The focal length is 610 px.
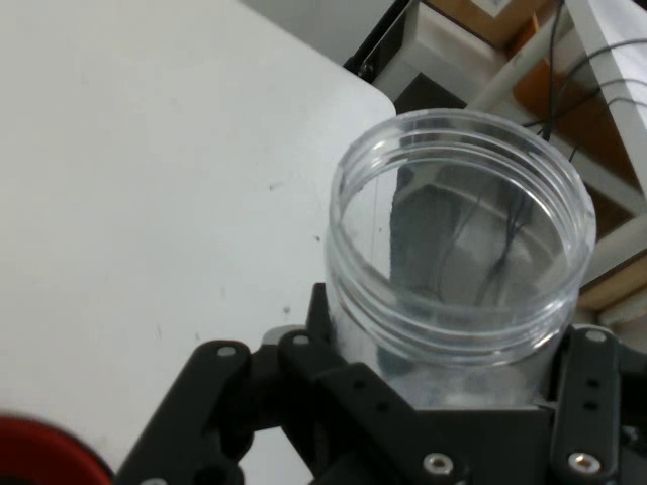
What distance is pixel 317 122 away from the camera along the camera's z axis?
28.42 inches

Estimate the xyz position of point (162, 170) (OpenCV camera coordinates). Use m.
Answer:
(-0.149, -0.066, 0.564)

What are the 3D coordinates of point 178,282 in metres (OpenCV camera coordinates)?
(-0.122, 0.034, 0.512)

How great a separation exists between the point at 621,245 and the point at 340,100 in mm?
399

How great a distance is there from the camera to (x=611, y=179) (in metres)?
1.29

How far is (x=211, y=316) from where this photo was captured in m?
0.51

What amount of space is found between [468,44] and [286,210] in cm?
80.7

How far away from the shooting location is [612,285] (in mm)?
1658

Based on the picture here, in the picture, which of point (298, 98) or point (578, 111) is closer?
point (298, 98)

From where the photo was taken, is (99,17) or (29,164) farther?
(99,17)

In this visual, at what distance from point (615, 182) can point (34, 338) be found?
1201 millimetres

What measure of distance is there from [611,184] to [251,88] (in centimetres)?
91.9

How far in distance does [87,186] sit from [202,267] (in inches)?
4.57

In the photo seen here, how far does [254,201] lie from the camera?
0.60 m

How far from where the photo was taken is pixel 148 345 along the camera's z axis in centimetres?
46.9

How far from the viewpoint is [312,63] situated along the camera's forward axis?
2.549 feet

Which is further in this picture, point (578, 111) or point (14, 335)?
point (578, 111)

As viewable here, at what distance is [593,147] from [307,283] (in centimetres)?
91.0

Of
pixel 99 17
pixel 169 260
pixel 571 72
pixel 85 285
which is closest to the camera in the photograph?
pixel 85 285

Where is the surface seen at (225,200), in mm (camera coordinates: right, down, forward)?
(-94, -39, 584)

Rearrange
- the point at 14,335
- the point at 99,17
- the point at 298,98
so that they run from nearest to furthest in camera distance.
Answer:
the point at 14,335
the point at 99,17
the point at 298,98

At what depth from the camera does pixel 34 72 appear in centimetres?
54.6

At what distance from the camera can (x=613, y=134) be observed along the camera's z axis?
123.8 centimetres
